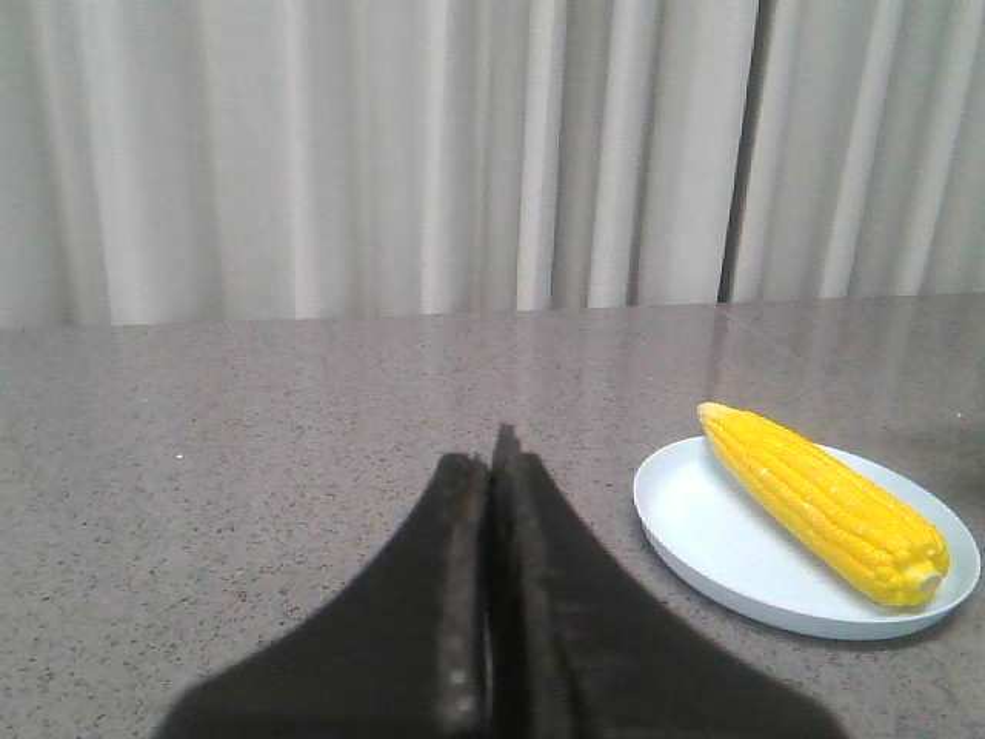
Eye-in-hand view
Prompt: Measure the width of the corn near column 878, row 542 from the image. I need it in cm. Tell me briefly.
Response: Around 5.0 centimetres across.

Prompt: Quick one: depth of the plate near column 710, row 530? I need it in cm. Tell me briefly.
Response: Estimated at 44.3 centimetres.

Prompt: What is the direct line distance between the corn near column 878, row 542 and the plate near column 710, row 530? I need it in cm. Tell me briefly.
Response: I get 9.1 centimetres.

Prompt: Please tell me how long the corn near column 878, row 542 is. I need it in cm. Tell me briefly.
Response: I'd say 16.8 centimetres.

